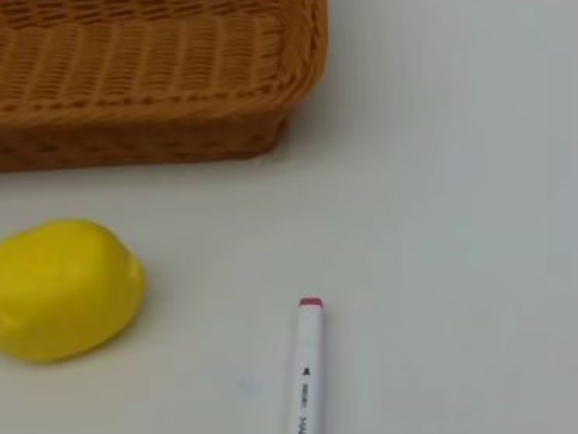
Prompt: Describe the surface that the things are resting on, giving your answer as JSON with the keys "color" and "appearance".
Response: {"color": "light grey or white", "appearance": "smooth and plain"}

Prompt: Guess how far the surface at (400, 164) is from the lens.
Response: 54.2 cm.

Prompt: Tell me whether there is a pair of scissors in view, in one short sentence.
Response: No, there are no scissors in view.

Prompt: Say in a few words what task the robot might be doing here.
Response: Possibly putting objects into a basket

